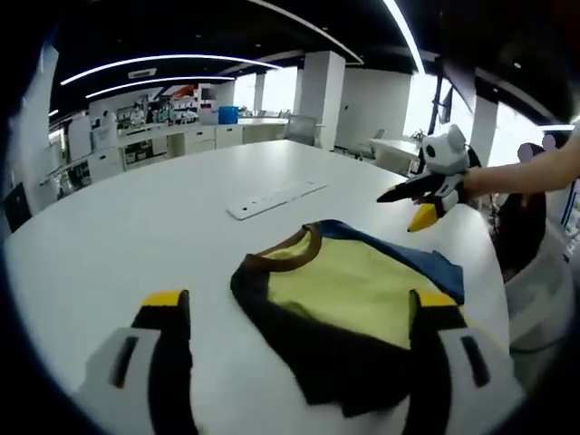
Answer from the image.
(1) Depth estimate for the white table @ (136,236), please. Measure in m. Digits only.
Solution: 0.269
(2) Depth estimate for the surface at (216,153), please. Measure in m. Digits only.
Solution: 0.775
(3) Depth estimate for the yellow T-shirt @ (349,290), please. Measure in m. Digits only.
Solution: 0.233
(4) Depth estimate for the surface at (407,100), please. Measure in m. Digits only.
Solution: 3.476
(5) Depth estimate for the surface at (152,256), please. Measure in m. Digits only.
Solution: 0.239
